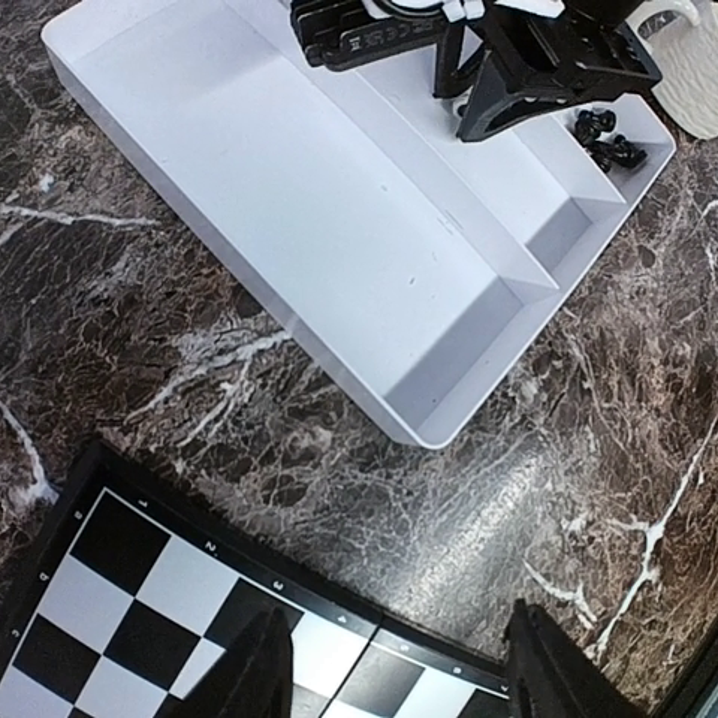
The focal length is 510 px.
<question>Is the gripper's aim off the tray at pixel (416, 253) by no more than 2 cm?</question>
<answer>no</answer>
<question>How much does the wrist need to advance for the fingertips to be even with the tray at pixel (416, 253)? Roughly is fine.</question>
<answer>18 cm</answer>
